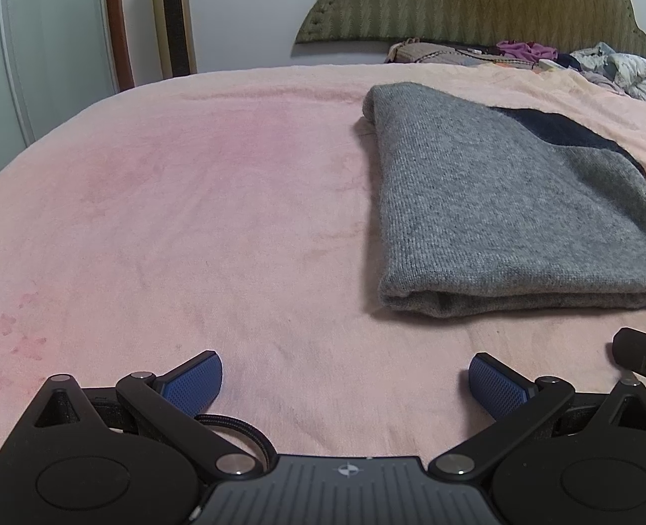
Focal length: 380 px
- How far is it from the pink bedspread near (176, 192) over to the spot at pixel (345, 43)?
- ~1.386 metres
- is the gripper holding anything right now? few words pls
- No, the jaws are empty
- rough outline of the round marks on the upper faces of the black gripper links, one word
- Circular
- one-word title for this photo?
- Bed
